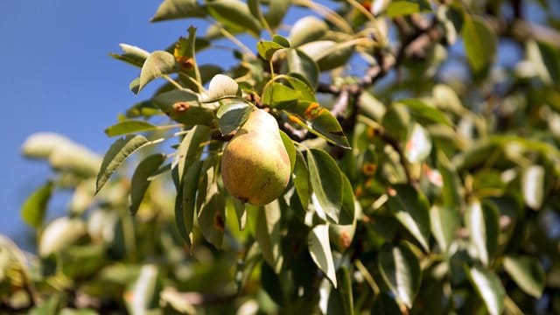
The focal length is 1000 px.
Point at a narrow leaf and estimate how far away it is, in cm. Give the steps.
Position in the image: (411, 212)
Edges: (397, 184), (429, 249)
Apparent size = √((429 - 397)² + (249 - 184)²) = 72 px
Real size ≈ 7.6 cm
Distance from the camera = focal length · real size / apparent size = 1000 · 7.6 / 72 = 105.6 cm
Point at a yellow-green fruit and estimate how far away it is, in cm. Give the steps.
Position in the image: (256, 161)
Edges: (253, 204), (260, 109)
Apparent size = √((260 - 253)² + (204 - 109)²) = 95 px
Real size ≈ 7.7 cm
Distance from the camera = focal length · real size / apparent size = 1000 · 7.7 / 95 = 81.1 cm
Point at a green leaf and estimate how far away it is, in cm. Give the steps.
Position in the image: (325, 184)
Edges: (318, 149), (334, 222)
Apparent size = √((334 - 318)² + (222 - 149)²) = 75 px
Real size ≈ 6.7 cm
Distance from the camera = focal length · real size / apparent size = 1000 · 6.7 / 75 = 89.3 cm
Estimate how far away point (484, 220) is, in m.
1.140
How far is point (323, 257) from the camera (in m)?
0.920
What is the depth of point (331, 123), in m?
0.881
